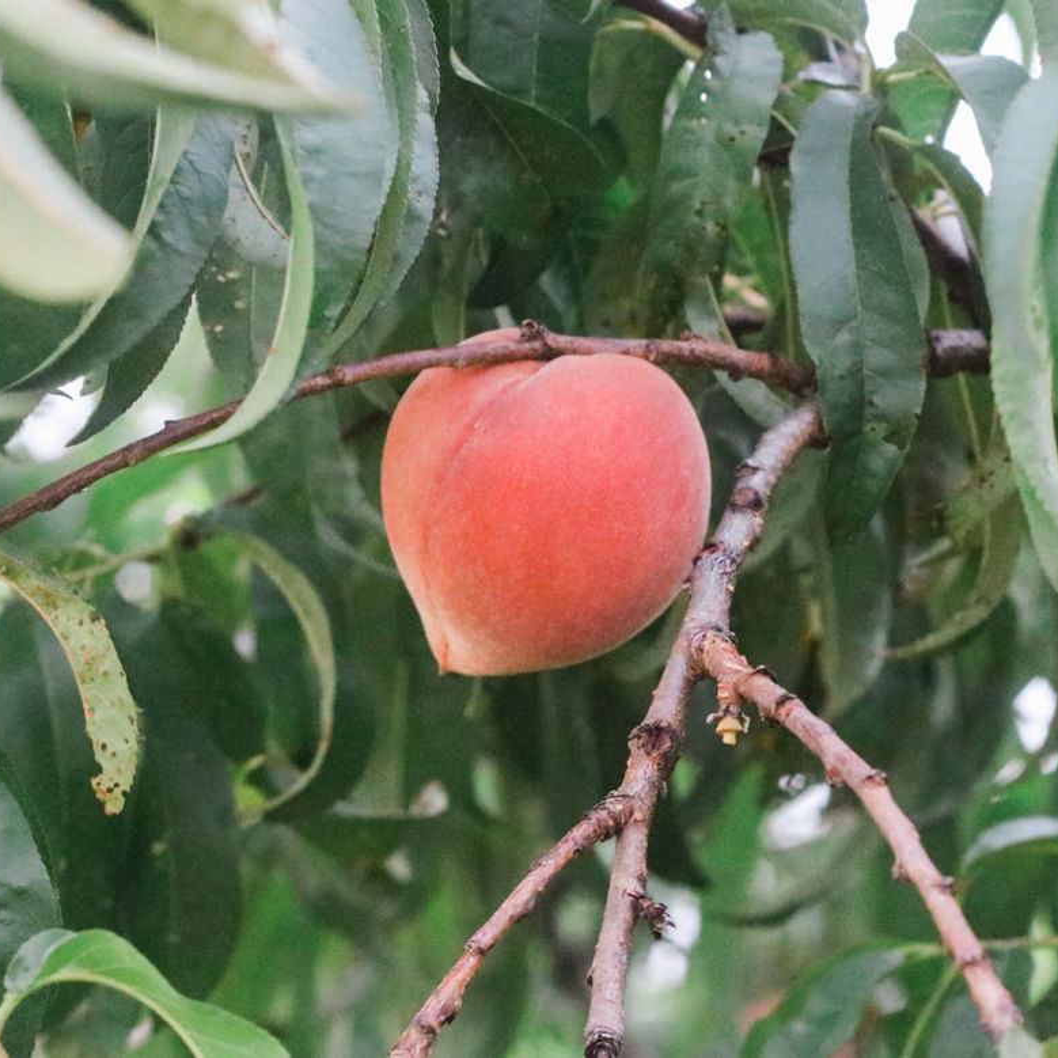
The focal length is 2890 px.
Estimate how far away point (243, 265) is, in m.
0.65
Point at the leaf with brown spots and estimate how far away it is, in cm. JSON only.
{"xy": [72, 641], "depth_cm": 60.8}
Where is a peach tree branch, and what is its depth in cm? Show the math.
Location: (876, 807)
Endpoints: (720, 633), (1020, 1020)
Apparent size = √((1020 - 720)² + (1020 - 633)²) = 490 px
True size ≈ 8.7 cm
Distance from the camera = focal length · true size / apparent size = 2890 · 8.7 / 490 = 51.3 cm
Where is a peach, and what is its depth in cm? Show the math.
Location: (539, 504)
Endpoints: (423, 613), (675, 383)
Apparent size = √((675 - 423)² + (613 - 383)²) = 341 px
True size ≈ 7.4 cm
Distance from the camera = focal length · true size / apparent size = 2890 · 7.4 / 341 = 62.7 cm
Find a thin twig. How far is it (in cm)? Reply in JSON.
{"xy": [473, 357], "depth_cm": 63.7}
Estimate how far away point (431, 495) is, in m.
0.63
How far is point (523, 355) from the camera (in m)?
0.64
